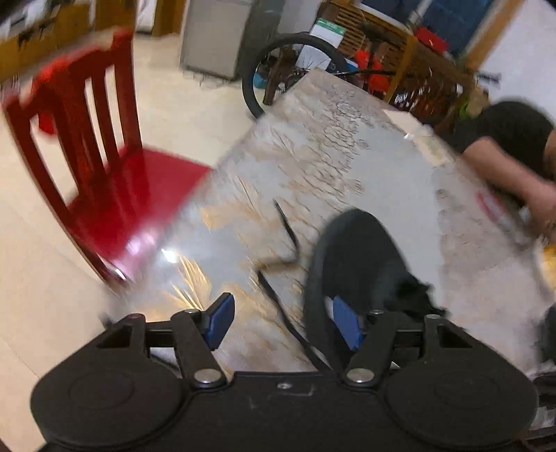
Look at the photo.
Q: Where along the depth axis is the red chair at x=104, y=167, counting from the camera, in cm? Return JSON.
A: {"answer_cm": 56.2}
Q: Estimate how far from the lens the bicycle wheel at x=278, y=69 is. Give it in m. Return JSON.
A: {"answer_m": 1.433}
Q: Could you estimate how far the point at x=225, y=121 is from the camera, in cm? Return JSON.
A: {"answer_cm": 143.5}
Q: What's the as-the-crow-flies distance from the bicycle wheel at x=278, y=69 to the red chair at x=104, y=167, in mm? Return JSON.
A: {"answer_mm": 1326}
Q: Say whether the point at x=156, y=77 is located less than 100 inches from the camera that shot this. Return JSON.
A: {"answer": true}
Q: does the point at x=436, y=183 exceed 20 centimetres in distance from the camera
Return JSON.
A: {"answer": true}
